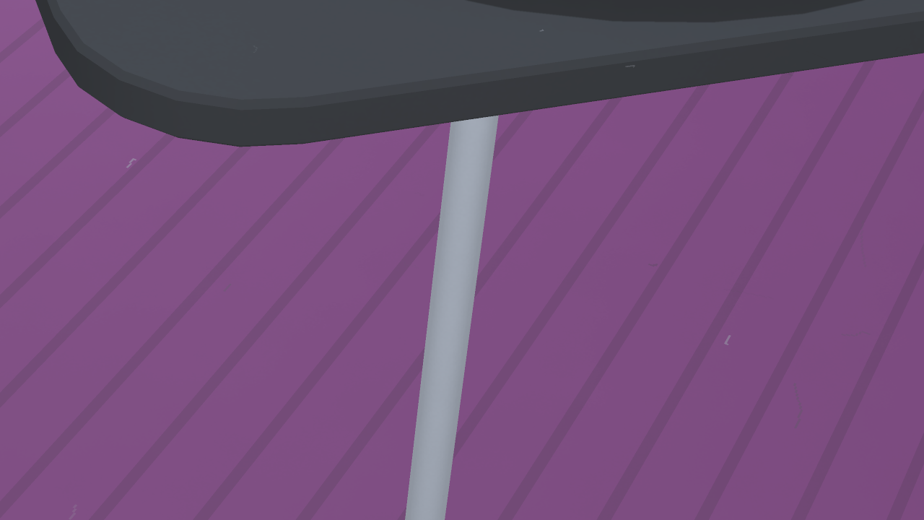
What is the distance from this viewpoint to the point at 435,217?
730 millimetres

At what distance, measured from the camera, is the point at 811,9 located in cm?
30.8

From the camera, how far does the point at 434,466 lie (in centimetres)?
47.8

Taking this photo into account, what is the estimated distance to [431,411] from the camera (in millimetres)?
467

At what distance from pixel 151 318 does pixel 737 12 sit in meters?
0.401

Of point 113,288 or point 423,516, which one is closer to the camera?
point 423,516

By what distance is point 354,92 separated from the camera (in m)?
0.281

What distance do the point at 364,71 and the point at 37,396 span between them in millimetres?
385

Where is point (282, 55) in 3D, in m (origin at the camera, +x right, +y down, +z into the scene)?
(-0.025, -0.028, 0.286)

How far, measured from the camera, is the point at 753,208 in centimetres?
75.2

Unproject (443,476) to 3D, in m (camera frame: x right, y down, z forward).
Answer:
(-0.004, 0.051, 0.481)

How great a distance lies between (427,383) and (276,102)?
19.2 cm

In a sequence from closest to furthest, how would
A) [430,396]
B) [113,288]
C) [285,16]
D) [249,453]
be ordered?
[285,16], [430,396], [249,453], [113,288]

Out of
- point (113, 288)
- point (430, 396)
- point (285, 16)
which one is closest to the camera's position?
point (285, 16)

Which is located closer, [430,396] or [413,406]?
[430,396]

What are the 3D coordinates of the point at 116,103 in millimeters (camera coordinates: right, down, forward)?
(-47, -21, 282)

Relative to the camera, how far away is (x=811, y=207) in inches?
29.74

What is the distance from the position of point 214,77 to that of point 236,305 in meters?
0.409

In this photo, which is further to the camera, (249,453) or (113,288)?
(113,288)

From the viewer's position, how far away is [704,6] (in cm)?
30.5

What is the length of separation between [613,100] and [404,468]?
0.217 m

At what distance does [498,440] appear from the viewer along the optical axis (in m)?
0.648
